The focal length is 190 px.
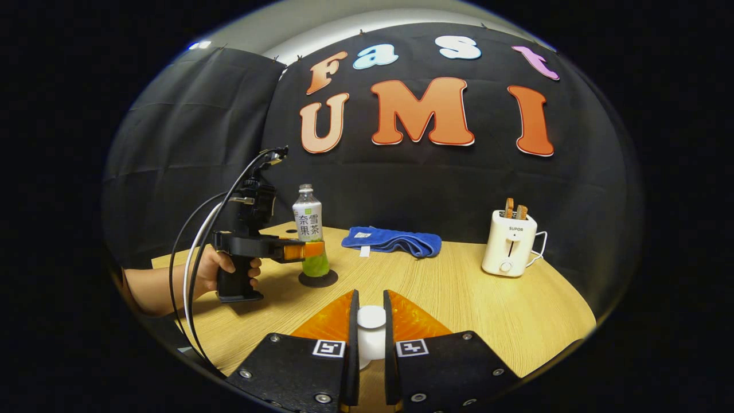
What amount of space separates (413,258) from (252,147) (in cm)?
101.2

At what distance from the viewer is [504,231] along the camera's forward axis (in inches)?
12.83

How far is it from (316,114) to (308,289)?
815mm

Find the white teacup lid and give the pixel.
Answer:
(371,322)

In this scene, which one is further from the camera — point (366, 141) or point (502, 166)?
point (366, 141)

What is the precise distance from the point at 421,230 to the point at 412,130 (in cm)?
41.0

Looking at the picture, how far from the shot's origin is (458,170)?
52.4 centimetres

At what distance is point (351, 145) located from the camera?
681 mm

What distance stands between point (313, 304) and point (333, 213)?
1.804ft

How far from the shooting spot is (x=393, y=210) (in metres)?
0.674

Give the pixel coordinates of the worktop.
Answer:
(458, 292)

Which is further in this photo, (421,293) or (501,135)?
(501,135)

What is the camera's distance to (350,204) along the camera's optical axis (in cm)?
75.2

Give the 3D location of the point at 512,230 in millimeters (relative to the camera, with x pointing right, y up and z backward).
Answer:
(319, -48, -308)

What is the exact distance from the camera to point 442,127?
50.6 cm

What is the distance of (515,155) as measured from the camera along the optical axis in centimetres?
40.4

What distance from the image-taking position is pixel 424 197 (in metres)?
0.606

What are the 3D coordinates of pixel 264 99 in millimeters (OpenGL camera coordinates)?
(-668, 815, -808)

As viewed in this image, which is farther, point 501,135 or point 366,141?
point 366,141
